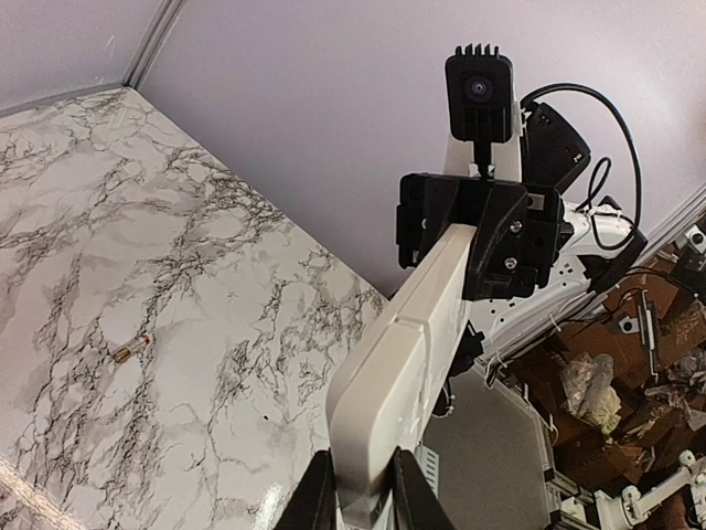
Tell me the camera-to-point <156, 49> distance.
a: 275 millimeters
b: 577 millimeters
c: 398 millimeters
b
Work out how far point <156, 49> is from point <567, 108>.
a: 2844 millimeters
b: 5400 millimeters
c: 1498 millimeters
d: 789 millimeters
d
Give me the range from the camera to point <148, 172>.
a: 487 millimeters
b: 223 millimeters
a
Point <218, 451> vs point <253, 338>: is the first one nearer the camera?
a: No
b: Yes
b
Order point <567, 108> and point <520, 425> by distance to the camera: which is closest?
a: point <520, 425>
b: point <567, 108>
b
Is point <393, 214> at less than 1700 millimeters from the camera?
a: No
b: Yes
b
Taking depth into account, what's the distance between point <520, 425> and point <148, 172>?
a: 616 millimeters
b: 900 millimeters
b
